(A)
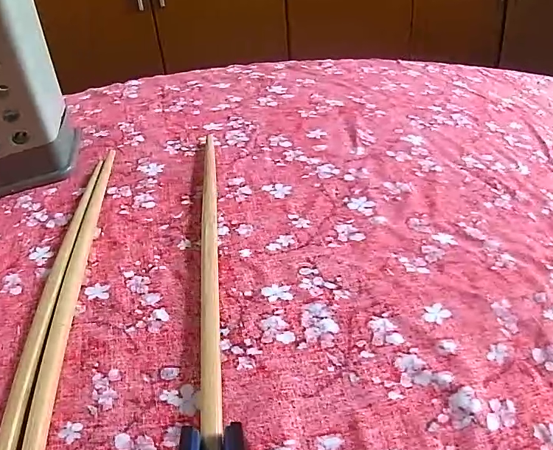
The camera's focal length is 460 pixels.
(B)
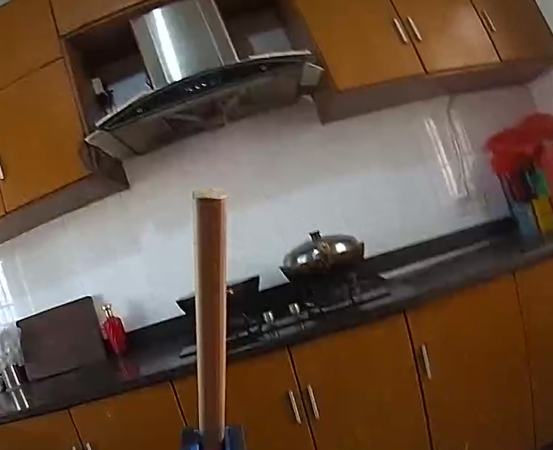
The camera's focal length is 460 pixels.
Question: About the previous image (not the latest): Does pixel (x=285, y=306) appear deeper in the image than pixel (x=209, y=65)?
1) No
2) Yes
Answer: 1

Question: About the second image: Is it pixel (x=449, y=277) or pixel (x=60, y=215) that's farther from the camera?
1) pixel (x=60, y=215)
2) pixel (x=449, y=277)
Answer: 1

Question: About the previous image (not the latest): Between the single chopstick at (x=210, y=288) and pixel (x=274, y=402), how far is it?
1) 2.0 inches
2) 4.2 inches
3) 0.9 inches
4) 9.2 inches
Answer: 1

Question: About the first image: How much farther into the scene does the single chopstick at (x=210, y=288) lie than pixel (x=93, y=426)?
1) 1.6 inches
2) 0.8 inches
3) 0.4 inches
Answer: 1

